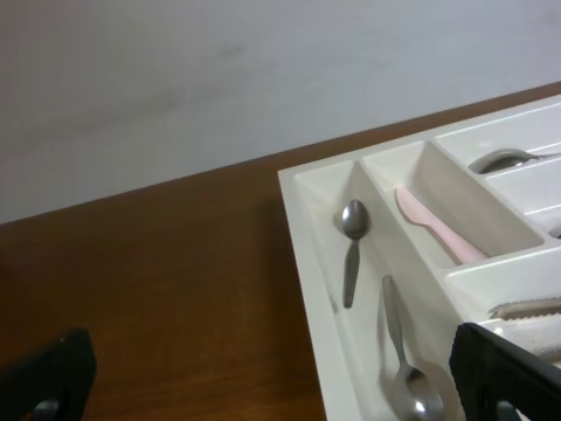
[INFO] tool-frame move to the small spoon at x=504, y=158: Right: 25 centimetres, down: 6 centimetres and forward: 32 centimetres.
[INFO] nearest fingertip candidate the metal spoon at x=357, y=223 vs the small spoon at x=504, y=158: The metal spoon.
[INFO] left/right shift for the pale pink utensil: Right: 16 centimetres.
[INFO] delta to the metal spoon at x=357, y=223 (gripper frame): Right: 8 centimetres, down: 11 centimetres and forward: 27 centimetres.
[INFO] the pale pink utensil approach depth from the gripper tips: 20 centimetres.
